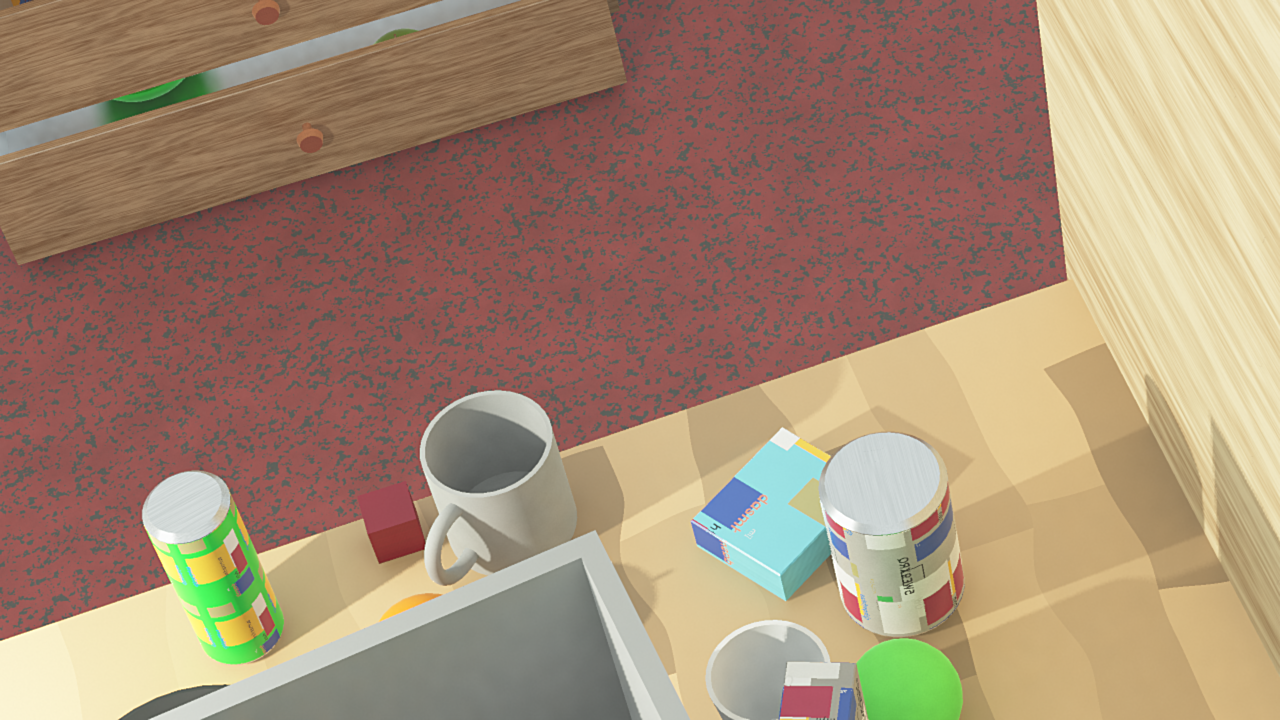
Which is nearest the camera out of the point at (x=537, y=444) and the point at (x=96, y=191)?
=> Comparing the point at (x=537, y=444) with the point at (x=96, y=191), the nearer to the camera is the point at (x=537, y=444).
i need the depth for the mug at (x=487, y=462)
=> The mug at (x=487, y=462) is at a depth of 2.08 meters.
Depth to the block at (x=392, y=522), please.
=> The estimated depth of the block at (x=392, y=522) from the camera is 2.04 meters.
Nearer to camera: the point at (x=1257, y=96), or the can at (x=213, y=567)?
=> For the point at (x=1257, y=96) versus the can at (x=213, y=567), closer to the camera is the point at (x=1257, y=96).
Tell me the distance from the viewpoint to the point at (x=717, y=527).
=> The point at (x=717, y=527) appears at a camera distance of 2.00 meters.
